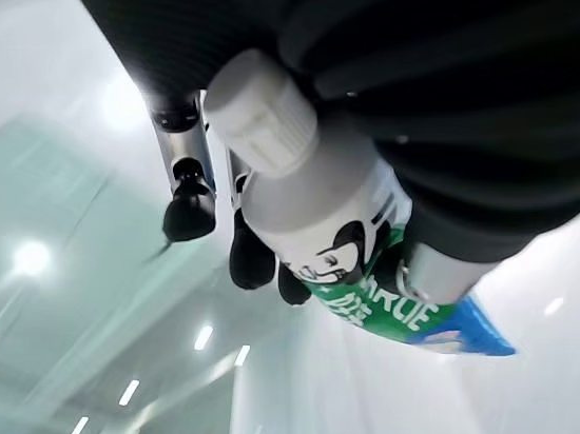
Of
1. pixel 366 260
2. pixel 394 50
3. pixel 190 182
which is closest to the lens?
pixel 394 50

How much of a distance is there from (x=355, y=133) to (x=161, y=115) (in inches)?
2.94

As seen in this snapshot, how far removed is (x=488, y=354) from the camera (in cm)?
14.1

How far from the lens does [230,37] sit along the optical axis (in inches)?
2.57

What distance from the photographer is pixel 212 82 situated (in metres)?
0.076

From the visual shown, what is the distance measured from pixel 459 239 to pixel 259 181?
52 millimetres

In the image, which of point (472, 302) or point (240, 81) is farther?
point (472, 302)

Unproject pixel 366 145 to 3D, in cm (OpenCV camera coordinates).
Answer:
(1.9, -1.7, 8.3)

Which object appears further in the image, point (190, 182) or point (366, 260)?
point (190, 182)

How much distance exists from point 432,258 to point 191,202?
97 millimetres

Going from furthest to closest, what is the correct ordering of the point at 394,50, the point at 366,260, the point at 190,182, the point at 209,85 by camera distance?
the point at 190,182
the point at 366,260
the point at 209,85
the point at 394,50

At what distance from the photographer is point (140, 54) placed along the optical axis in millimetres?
78

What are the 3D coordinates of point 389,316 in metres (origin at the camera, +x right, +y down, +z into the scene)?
(0.036, 0.036, 0.117)

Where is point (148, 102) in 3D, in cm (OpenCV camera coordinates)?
(-4.6, -3.7, 11.0)

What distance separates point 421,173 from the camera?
6.2cm

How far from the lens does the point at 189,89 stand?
0.280 feet

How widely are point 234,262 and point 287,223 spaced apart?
0.056 m

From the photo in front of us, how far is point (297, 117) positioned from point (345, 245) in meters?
0.040

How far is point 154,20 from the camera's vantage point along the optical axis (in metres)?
0.067

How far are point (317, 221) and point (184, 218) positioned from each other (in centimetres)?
7.2

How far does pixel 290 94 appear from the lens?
0.072 metres

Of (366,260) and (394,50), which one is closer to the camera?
(394,50)

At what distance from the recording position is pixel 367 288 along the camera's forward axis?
11.2cm
